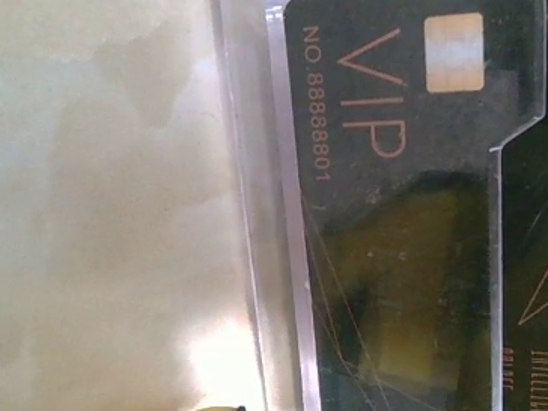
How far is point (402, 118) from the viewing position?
0.09m

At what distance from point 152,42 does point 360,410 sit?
0.07 meters

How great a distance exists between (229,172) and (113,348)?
0.03m

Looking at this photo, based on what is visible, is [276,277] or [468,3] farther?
[276,277]

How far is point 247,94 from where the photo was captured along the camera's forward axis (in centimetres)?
10.4

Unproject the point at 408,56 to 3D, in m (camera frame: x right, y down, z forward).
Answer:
(0.020, -0.022, 0.085)

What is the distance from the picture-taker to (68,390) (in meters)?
0.09

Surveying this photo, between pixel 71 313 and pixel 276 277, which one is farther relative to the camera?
pixel 276 277

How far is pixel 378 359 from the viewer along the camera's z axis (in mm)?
100

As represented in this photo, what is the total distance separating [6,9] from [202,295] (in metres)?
0.05

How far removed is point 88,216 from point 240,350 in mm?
38

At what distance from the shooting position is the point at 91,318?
0.289 ft

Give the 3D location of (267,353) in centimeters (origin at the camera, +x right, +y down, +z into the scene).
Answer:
(-0.1, 2.8, 11.2)

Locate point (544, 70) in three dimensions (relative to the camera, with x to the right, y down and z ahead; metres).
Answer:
(0.038, -0.019, 0.079)

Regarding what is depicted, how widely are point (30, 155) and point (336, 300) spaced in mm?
52

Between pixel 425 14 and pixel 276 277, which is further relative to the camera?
pixel 276 277

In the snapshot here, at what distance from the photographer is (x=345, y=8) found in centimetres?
8.7

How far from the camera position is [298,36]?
9.2 centimetres

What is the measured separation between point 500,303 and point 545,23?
0.137 feet

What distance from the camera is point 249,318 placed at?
0.11 metres

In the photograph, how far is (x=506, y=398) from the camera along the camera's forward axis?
9.2cm
